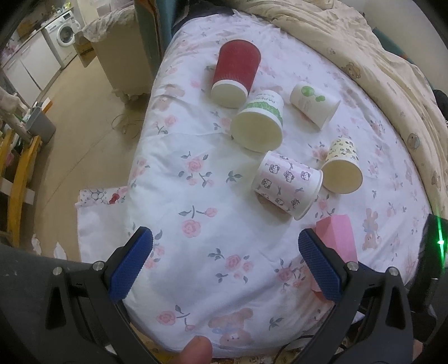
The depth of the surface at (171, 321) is 5.3 inches.
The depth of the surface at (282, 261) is 7.5 inches.
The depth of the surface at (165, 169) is 8.3 inches.
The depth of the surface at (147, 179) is 8.0 inches.
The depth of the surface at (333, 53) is 13.9 inches.
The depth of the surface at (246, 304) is 6.5 inches.
